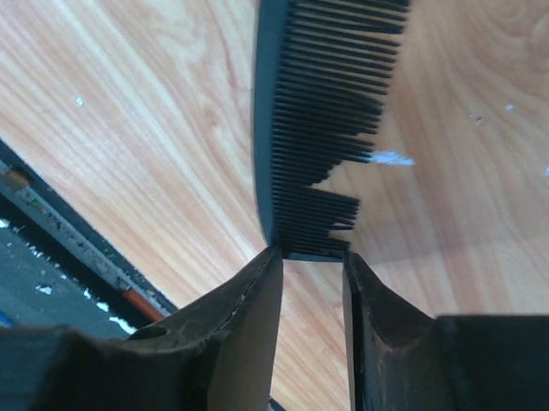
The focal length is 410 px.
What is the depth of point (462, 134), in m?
0.114
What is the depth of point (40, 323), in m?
0.213
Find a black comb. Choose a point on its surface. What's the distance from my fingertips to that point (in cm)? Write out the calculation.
Where the fingertips would meet: pixel (310, 258), depth ~ 14.9 cm
Black comb: pixel (326, 56), depth ~ 10.5 cm
Ahead = object depth - fingertip depth = 10.5 - 14.9 = -4.4 cm
Right of the fingertips ~ 0.6 cm
Down from the fingertips ~ -5.8 cm
Straight-line distance = sqrt(ahead**2 + right**2 + down**2) = sqrt((-4.4)**2 + 0.6**2 + (-5.8)**2) = 7.3 cm
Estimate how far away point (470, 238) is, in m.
0.138
